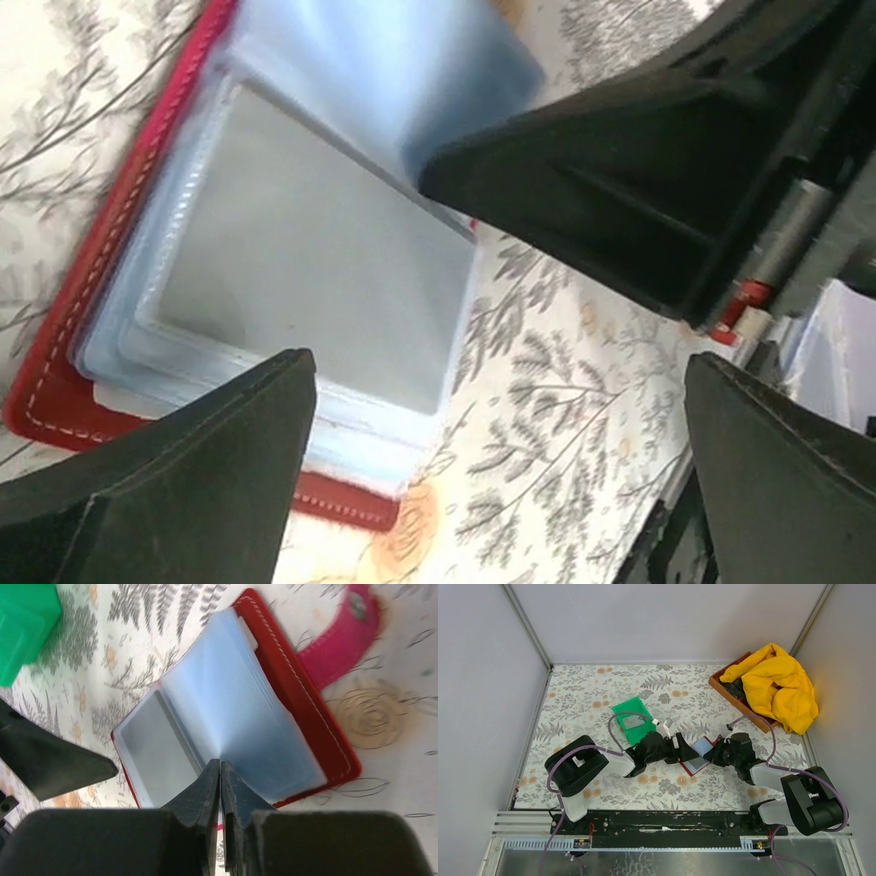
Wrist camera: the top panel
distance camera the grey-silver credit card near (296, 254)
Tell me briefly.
Around 6.6 inches.
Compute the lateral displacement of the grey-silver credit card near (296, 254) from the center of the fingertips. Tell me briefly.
For the grey-silver credit card near (296, 254): 1.8 inches left.
